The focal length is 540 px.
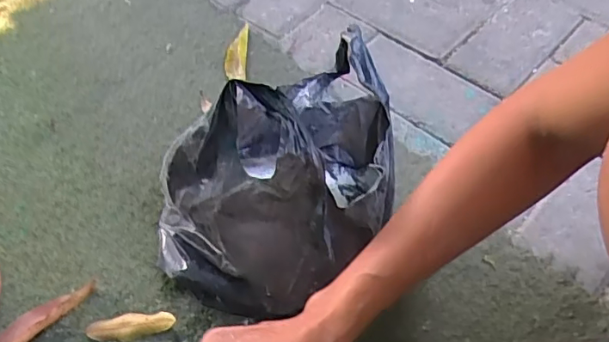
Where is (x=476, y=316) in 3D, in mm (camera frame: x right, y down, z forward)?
(171, 144, 530)

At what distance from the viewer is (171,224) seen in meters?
0.564

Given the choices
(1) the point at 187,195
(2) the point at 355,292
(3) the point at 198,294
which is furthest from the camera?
(3) the point at 198,294

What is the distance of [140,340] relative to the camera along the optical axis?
52.7 cm

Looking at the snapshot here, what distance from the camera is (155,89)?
743 mm

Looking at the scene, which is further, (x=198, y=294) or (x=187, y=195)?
(x=198, y=294)

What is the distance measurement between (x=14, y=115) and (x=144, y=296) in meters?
0.341

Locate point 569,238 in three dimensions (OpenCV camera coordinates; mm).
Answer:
(286, 73, 578)

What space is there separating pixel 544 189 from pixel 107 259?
44.2cm

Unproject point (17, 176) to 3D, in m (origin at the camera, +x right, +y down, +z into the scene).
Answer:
(-0.348, 0.007, 0.649)

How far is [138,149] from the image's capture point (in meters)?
0.675

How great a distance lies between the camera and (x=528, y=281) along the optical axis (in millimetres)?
550

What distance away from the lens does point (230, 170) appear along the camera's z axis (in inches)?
17.41

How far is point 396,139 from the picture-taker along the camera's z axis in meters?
0.663

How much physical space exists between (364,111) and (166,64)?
365 millimetres

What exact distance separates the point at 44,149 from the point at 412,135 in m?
0.469

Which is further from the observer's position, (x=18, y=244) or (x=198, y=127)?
(x=18, y=244)

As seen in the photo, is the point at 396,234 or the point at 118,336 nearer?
the point at 396,234

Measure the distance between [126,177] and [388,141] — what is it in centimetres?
33.2

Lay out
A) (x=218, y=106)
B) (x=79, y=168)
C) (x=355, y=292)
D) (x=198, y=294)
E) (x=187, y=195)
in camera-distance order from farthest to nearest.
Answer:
(x=79, y=168), (x=198, y=294), (x=187, y=195), (x=218, y=106), (x=355, y=292)

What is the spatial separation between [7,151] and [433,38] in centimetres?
58.8

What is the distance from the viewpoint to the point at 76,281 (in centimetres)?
57.0

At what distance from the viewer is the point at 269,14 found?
82.3 centimetres
